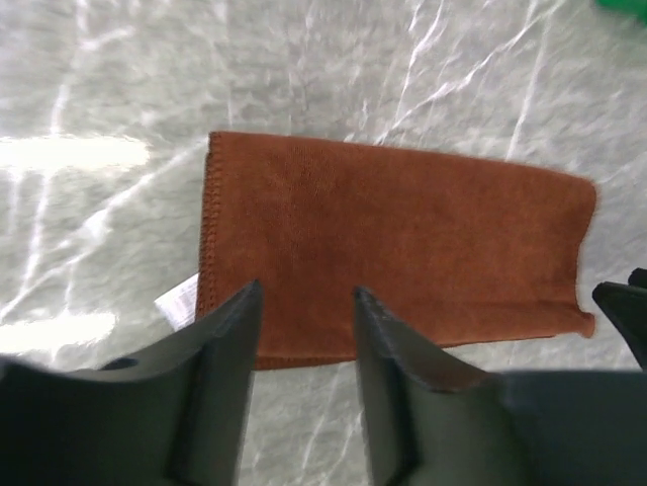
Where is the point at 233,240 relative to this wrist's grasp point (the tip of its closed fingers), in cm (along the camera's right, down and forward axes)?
(-4.8, -2.1, 9.0)

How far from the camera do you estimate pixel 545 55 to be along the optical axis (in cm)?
31.3

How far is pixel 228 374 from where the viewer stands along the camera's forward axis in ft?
0.343

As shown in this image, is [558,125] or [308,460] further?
[558,125]

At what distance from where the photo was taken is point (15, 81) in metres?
0.198

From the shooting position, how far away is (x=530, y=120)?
315 mm

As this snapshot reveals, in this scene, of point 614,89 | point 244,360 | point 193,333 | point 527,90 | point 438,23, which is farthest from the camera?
point 614,89

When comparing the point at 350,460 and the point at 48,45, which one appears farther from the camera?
the point at 350,460

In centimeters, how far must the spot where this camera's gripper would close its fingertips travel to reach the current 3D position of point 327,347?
12.1

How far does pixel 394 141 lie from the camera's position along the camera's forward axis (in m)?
0.276

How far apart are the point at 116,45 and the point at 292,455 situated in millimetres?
279

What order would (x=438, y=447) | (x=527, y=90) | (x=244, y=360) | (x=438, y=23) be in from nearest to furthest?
(x=438, y=447) < (x=244, y=360) < (x=438, y=23) < (x=527, y=90)

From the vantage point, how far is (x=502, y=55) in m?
0.299

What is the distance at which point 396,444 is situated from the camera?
68 millimetres

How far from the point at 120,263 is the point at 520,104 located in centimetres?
30.9

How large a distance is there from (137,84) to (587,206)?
347mm

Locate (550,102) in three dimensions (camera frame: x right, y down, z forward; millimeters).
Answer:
(187, -117, 320)

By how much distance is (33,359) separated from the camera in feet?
0.707

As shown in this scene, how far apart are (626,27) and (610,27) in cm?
2.0

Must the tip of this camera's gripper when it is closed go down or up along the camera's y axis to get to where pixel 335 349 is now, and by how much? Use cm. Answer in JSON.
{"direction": "down", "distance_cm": 5.1}

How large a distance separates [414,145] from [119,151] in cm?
19.0

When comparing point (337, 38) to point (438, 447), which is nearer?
point (438, 447)

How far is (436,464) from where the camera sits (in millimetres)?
56

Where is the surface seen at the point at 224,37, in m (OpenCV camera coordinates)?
(-0.057, -0.121, 0.230)

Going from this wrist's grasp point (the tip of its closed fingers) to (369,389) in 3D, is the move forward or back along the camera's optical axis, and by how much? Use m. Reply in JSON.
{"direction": "back", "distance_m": 0.043}

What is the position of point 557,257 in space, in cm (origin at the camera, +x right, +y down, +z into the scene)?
(19.5, 1.0, 32.5)

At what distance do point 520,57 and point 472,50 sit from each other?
0.046 meters
